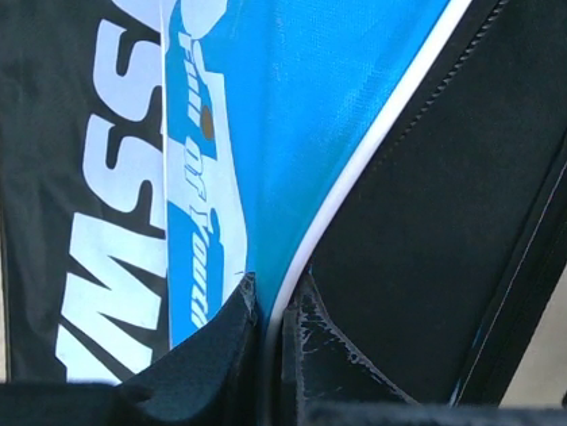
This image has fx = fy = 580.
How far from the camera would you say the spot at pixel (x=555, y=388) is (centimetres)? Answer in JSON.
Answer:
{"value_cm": 28.2}
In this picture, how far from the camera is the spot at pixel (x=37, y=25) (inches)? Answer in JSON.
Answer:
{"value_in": 10.2}
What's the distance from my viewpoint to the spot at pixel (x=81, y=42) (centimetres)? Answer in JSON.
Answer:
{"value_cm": 25.7}
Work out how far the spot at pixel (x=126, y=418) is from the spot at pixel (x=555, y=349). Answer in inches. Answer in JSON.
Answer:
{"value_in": 11.1}
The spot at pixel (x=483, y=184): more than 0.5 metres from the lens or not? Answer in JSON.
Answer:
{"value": false}
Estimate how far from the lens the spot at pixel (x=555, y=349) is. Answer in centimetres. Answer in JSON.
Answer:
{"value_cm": 27.7}
